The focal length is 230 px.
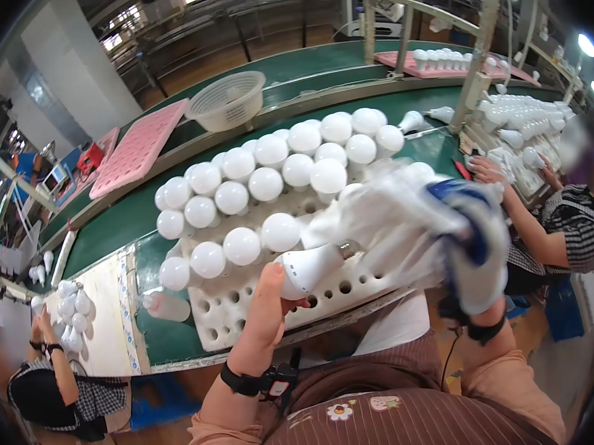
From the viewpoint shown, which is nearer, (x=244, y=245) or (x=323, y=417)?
(x=323, y=417)

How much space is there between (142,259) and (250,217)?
15.26 inches

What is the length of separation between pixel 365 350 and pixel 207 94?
2.982ft

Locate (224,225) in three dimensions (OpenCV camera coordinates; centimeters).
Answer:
(-15.9, 0.7, 48.7)

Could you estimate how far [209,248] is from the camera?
0.38m

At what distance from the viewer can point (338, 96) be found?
0.72m

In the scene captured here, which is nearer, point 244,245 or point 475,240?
point 475,240

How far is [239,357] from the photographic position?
25.8cm

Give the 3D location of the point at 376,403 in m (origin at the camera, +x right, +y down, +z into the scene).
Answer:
(0.105, 0.233, 0.213)

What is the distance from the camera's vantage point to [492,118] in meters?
0.50

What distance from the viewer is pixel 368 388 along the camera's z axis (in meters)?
0.29

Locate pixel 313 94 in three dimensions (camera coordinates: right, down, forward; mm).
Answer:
(57, -442, 701)

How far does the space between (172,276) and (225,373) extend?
20.7 cm

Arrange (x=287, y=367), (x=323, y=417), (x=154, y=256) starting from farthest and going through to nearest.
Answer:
1. (x=154, y=256)
2. (x=287, y=367)
3. (x=323, y=417)

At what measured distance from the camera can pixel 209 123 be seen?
627mm

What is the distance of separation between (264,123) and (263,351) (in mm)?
674

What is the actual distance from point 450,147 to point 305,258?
67.6 cm

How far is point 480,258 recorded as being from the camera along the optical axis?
15.4 centimetres

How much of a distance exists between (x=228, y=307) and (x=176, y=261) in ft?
0.44

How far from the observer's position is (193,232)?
489 millimetres

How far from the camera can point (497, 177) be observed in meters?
0.48

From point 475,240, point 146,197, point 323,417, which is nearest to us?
point 475,240

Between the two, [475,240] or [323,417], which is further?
[323,417]
